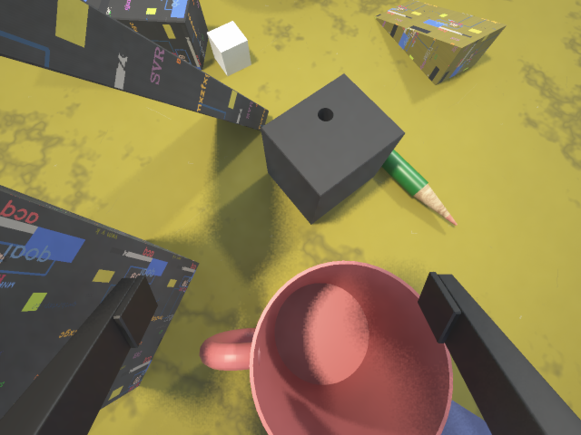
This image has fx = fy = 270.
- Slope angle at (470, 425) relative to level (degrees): 90
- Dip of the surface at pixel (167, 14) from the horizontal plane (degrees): 0
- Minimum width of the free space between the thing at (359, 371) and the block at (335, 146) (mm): 39
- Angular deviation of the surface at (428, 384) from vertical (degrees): 2
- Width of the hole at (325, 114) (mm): 9
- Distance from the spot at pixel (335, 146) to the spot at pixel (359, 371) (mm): 137
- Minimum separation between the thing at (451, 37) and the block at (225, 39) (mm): 131
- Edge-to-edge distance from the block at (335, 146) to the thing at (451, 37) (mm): 104
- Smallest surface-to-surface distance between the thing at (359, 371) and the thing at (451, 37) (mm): 196
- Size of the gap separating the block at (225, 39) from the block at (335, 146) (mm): 96
